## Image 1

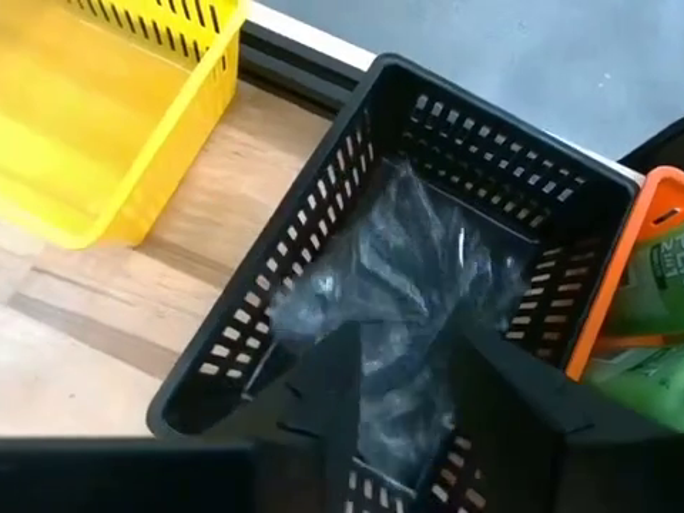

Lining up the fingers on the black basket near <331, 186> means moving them 2.5 cm left and 1.9 cm up.
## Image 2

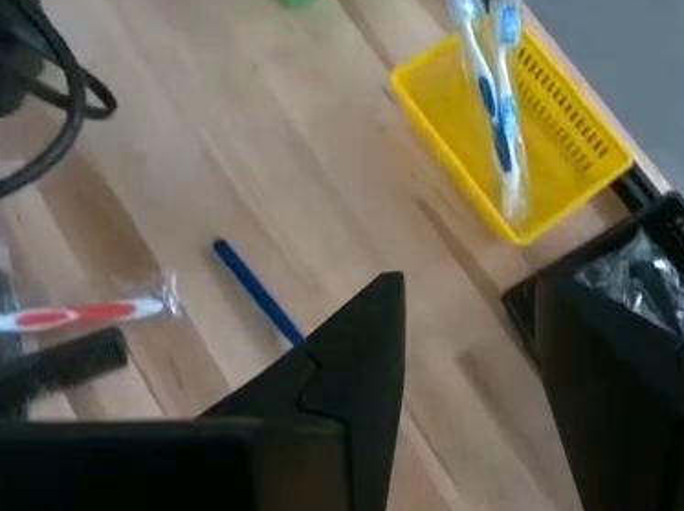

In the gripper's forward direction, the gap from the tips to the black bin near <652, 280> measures 26.5 cm.
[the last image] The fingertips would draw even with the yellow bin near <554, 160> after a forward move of 35.3 cm.
